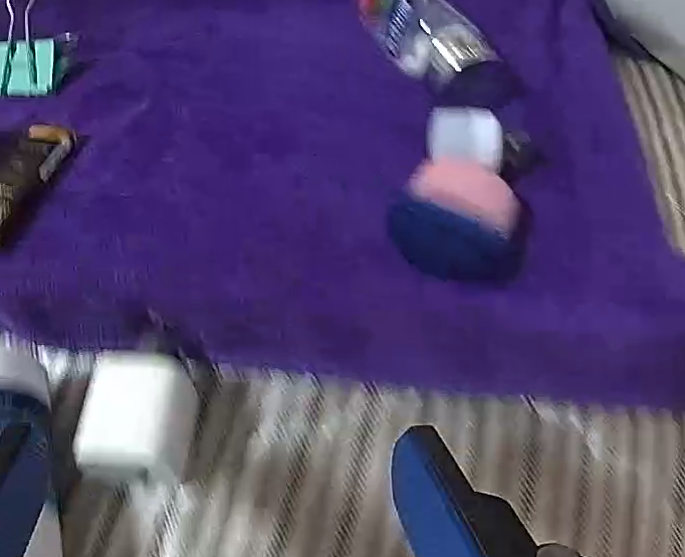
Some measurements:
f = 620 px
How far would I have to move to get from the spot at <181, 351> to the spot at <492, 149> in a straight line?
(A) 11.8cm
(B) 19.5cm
A
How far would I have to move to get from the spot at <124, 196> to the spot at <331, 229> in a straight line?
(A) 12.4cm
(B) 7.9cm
B
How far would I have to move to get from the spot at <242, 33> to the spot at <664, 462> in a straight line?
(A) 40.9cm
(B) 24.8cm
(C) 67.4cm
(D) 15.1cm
B
